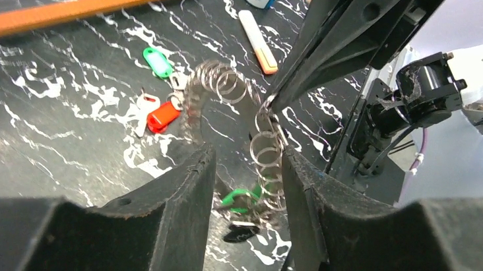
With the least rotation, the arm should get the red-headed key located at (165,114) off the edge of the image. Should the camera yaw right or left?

right

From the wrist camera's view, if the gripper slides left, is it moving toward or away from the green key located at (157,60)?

toward

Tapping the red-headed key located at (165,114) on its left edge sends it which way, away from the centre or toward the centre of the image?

toward the centre

